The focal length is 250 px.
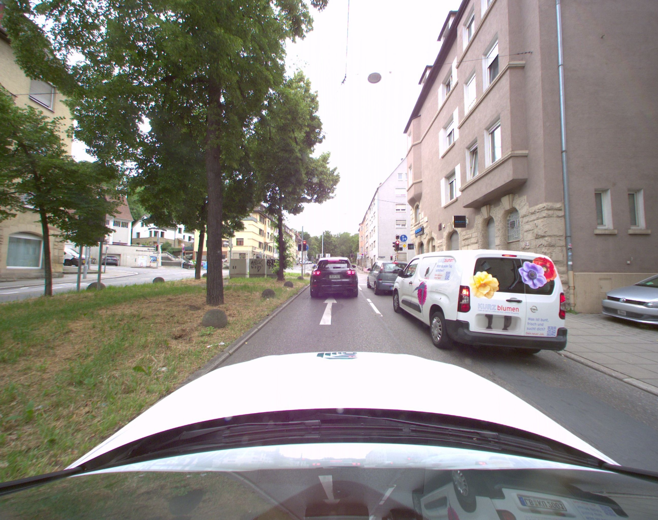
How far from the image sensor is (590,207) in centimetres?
777

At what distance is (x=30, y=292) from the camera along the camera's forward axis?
11019mm

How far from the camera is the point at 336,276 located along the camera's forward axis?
9.61 m

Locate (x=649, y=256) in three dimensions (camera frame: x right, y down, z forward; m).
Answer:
(9.83, -0.07, 7.65)

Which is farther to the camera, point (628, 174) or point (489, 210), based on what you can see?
point (489, 210)

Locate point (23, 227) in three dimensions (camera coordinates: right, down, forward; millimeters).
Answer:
(-18041, -1793, 14343)

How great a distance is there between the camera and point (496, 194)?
33.4ft

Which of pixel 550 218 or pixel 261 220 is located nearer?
pixel 550 218

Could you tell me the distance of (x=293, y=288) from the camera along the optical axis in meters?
12.4

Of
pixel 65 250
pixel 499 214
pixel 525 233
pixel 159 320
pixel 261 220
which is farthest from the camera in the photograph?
pixel 261 220

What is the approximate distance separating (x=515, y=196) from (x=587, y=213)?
2.07m

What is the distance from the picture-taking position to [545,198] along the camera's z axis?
25.8 feet

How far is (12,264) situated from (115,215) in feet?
45.0

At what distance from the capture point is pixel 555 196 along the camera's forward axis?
7.84 m

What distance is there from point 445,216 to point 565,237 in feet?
26.1

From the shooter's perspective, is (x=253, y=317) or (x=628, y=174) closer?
(x=253, y=317)

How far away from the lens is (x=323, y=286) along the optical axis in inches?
380

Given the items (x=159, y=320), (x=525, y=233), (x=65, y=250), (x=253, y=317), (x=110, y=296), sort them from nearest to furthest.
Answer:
(x=159, y=320) < (x=253, y=317) < (x=110, y=296) < (x=525, y=233) < (x=65, y=250)

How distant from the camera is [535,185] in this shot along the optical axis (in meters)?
8.28

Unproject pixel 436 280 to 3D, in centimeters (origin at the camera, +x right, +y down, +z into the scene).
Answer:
(202, 43, 484)

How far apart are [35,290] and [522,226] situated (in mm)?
21109

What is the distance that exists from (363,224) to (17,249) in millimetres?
60781

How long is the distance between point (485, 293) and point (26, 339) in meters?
7.05
